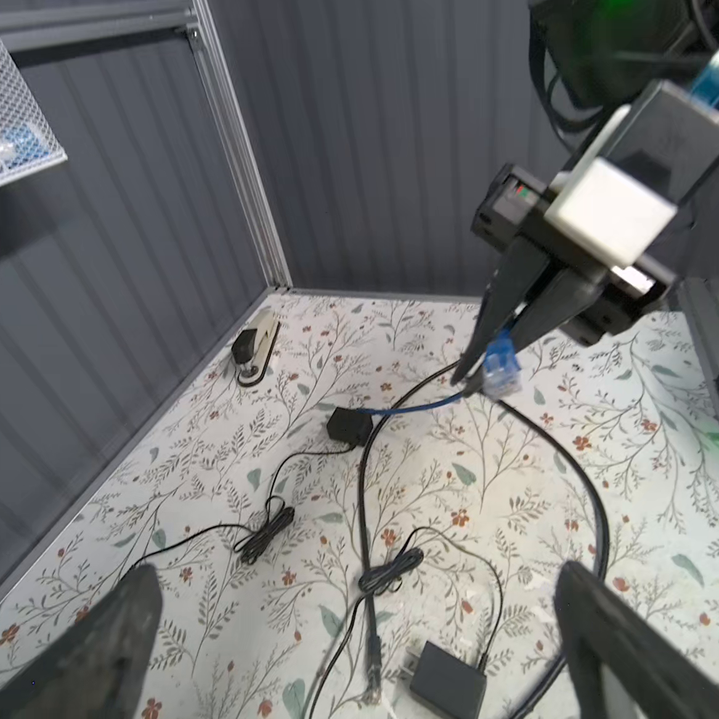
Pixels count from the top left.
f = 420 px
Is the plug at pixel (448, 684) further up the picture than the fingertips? no
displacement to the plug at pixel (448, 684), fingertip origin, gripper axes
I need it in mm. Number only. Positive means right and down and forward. (71, 257, 109)
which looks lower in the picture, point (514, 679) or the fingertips point (514, 679)
